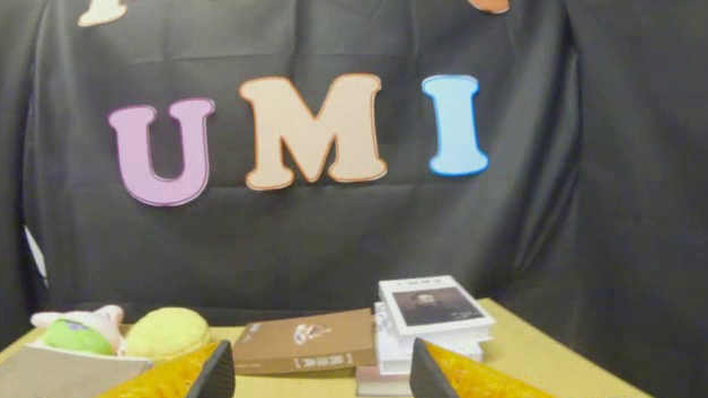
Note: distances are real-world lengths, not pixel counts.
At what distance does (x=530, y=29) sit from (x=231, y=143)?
101.9cm

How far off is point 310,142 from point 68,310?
1017 mm

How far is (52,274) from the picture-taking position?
87.1cm

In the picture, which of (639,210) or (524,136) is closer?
(639,210)

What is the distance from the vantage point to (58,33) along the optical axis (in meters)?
0.83

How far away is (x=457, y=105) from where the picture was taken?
1014 mm

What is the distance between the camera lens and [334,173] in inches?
39.41

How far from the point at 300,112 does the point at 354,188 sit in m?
0.28

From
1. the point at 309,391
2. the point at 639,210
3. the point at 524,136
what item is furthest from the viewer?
the point at 524,136

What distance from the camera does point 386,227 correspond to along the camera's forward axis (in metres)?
1.03

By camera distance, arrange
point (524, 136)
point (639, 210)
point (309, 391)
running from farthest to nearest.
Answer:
point (524, 136), point (639, 210), point (309, 391)

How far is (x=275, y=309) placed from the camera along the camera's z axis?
1.01 metres

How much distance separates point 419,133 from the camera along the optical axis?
101.4cm

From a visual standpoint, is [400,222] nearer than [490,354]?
No

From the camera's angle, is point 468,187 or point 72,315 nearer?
point 72,315

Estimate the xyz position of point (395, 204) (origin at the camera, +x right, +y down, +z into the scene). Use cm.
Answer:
(11.5, 1.8, 102.3)

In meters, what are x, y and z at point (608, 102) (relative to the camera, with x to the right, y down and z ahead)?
(0.759, -0.331, 0.877)

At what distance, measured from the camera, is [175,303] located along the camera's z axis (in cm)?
96.8

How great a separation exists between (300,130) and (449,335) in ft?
2.29

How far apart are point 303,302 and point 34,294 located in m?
0.88

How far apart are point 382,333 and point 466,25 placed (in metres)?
1.01

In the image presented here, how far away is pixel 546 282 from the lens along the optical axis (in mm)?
1042

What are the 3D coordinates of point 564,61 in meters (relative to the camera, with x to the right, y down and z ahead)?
(0.687, -0.511, 0.985)
